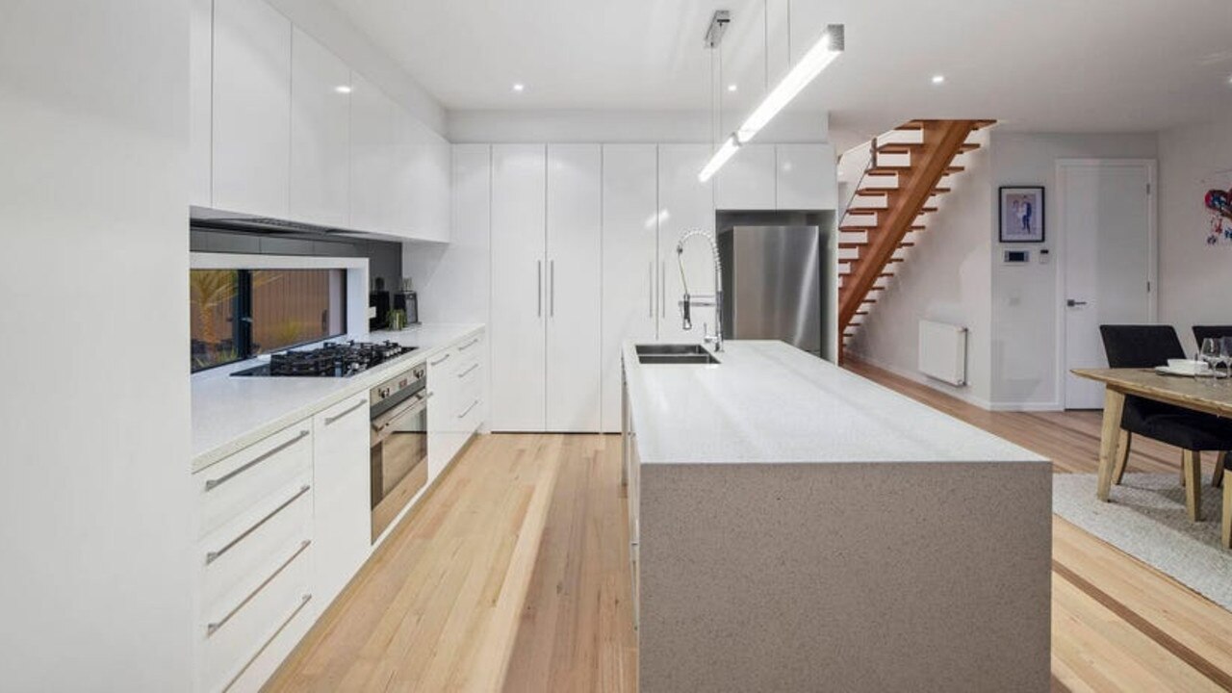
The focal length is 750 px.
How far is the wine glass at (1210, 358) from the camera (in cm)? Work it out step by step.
Edges: (1212, 337), (1212, 378)
Physical size ≈ 19.7 cm
Size in pixels = 378 - 337 = 41 px
Depth = focal length · physical size / size in pixels = 750 · 19.7 / 41 = 360.4 cm
